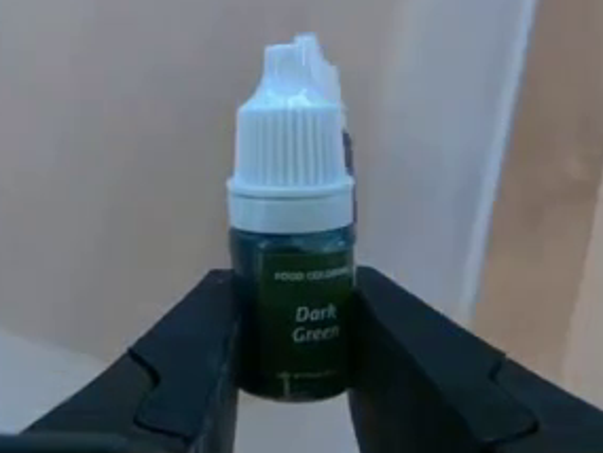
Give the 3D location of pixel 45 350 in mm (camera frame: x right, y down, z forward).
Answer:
(-61, 30, 159)

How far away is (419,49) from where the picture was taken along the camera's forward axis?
18.9 centimetres

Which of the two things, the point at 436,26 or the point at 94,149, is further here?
the point at 436,26

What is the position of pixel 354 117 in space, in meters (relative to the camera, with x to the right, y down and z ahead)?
(0.013, -0.029, 0.183)

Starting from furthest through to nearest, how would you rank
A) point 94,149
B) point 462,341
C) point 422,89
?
point 422,89
point 94,149
point 462,341

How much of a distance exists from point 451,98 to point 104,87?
92 mm

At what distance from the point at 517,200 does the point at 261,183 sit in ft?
0.38

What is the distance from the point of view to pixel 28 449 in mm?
35

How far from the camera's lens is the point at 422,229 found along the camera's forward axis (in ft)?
0.60

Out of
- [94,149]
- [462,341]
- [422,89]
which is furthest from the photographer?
[422,89]

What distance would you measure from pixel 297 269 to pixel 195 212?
8.4 centimetres

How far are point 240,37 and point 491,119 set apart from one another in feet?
0.23

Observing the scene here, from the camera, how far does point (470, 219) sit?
7.34 inches

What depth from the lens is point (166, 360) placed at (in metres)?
0.07

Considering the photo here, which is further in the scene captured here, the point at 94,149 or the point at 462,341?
the point at 94,149

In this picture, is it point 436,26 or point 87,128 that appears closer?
point 87,128

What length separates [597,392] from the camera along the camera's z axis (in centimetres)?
18.8

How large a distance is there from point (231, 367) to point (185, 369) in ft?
0.05

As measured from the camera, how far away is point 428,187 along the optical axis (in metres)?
0.18

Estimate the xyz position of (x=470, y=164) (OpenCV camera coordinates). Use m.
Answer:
(0.044, -0.017, 0.188)

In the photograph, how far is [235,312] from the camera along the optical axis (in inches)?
3.55

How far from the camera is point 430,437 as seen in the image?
0.07m
